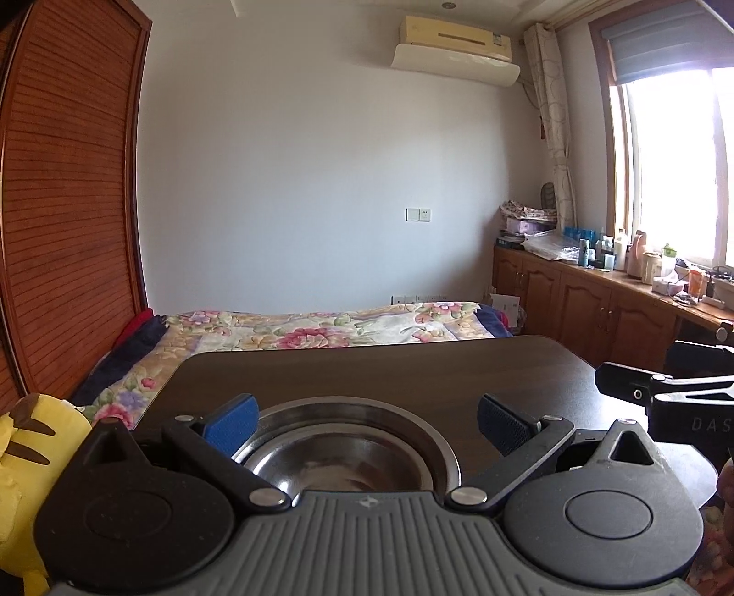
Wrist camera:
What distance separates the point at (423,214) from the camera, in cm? 224.7
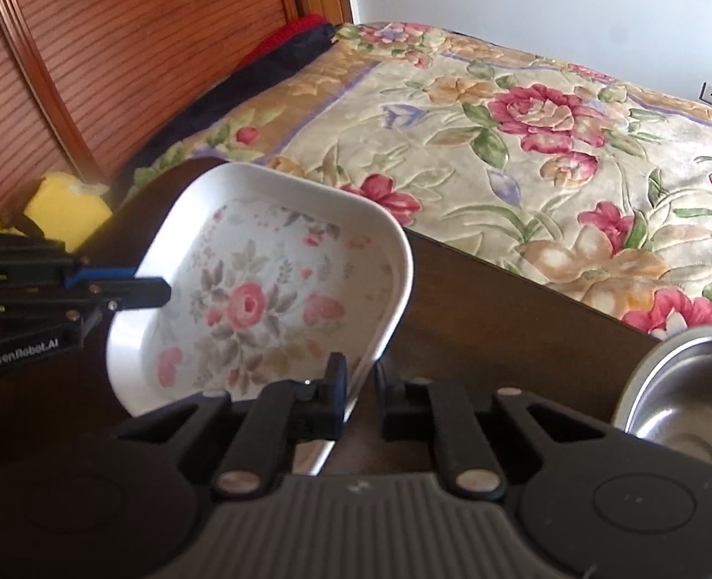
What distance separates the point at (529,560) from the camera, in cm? 3.9
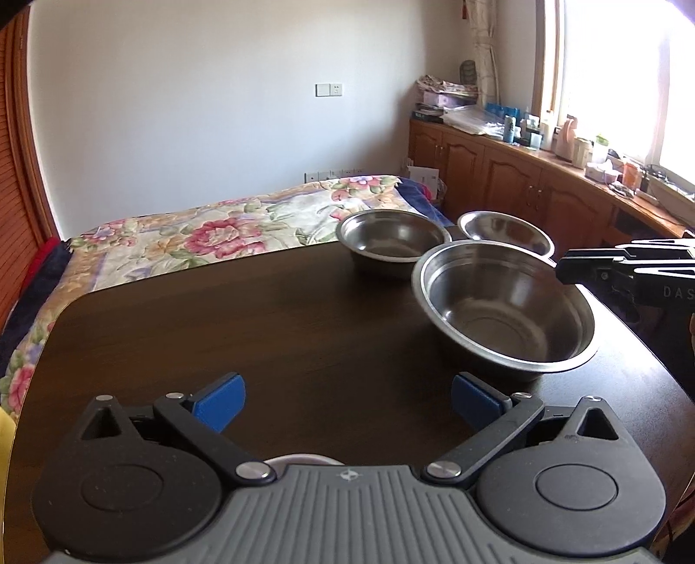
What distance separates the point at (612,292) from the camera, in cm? 16.0
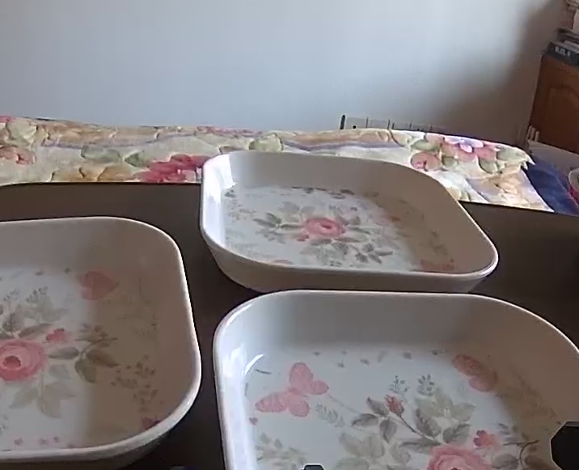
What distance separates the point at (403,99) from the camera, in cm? 219.8
